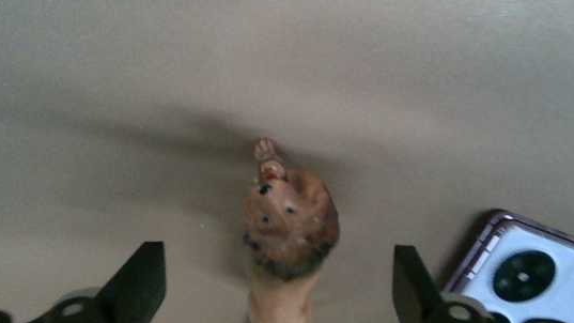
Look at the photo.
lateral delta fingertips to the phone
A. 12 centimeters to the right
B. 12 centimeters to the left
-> A. 12 centimeters to the right
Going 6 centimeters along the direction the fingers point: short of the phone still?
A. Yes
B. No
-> B. No
